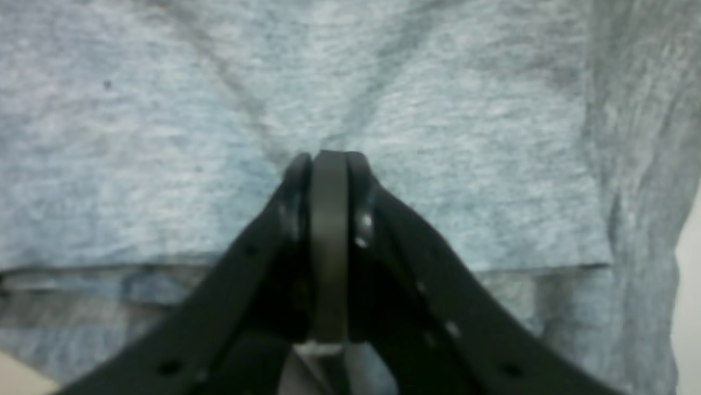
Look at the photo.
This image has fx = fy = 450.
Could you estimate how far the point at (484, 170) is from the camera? 4.9 in
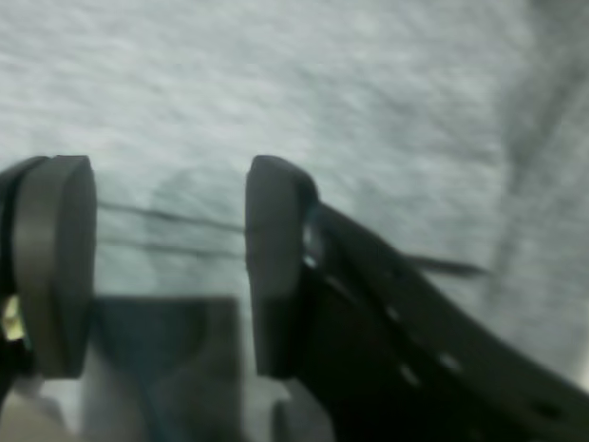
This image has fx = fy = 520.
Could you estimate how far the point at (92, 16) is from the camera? 5.4 in
